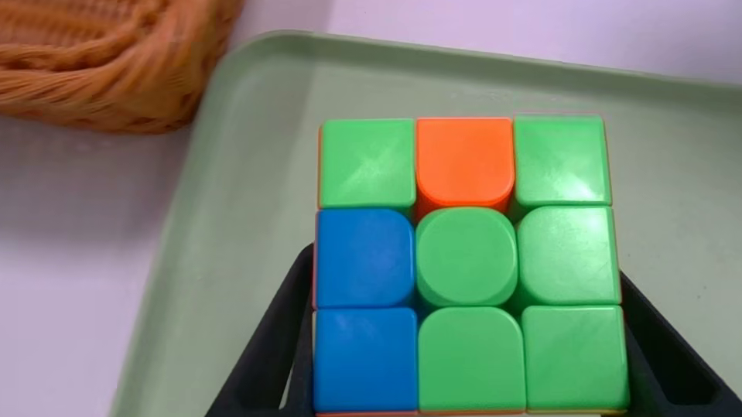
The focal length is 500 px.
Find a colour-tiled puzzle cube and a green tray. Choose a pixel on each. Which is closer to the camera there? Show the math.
Colour-tiled puzzle cube: at (466, 263), depth ~ 10.0 cm
Green tray: at (730, 223), depth ~ 21.3 cm
Comparison: 10.0 < 21.3
Closer to the camera: colour-tiled puzzle cube
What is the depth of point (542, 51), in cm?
23.9
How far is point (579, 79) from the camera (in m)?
0.227
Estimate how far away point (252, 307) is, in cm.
21.0
